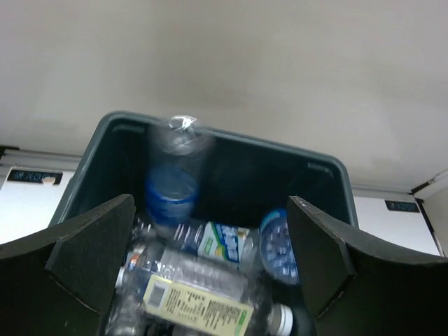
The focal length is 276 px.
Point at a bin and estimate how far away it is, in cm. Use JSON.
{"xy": [280, 150], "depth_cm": 35.6}
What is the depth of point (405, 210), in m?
0.80
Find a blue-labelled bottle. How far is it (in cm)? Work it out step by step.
Pixel: (172, 190)
Opposite edges: (149, 169), (201, 172)
Size in pixels = sqrt((201 - 149)^2 + (172 - 169)^2) = 52 px
Physical size ≈ 7.4 cm
Depth = focal length * physical size / size in pixels = 276 * 7.4 / 52 = 39.3 cm
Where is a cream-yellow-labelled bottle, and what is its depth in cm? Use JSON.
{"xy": [199, 304], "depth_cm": 34.3}
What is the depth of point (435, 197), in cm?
84.3
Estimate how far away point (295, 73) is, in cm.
47.8
